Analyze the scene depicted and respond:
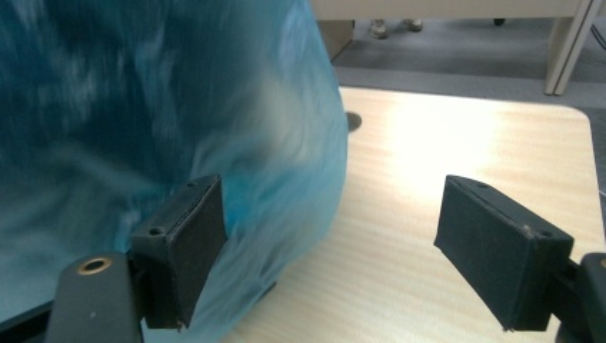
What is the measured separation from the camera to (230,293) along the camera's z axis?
0.173 meters

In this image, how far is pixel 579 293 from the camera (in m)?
0.060

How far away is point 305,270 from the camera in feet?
0.840

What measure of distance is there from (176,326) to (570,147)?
14.47 inches

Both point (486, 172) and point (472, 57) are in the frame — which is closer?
point (486, 172)

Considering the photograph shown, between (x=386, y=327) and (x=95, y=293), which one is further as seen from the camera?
(x=386, y=327)

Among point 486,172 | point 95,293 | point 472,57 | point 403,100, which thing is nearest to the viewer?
point 95,293

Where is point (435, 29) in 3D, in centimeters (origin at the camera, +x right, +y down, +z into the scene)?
(86.8, -93.2, 202.2)

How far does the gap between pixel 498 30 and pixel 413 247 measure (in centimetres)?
212.7

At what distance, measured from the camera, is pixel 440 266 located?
237 mm

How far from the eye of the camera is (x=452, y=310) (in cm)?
21.3

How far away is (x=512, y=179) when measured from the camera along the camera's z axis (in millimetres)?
281

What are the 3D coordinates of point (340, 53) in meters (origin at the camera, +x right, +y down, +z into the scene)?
(0.247, -0.761, 2.001)

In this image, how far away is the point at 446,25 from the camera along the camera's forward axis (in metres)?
2.036

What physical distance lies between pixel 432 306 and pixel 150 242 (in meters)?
0.213

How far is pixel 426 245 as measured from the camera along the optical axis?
0.825ft

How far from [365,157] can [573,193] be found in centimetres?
18.2
